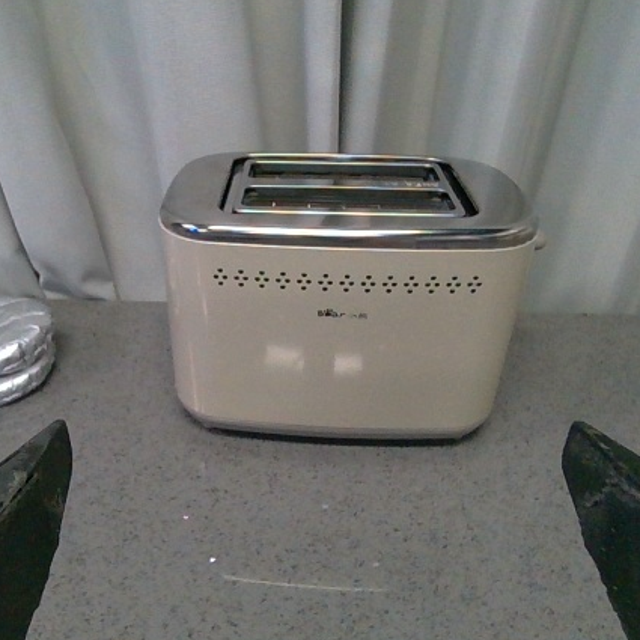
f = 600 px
For the toaster, is its width over 10cm? Write 1 for yes and 0 for no.

1

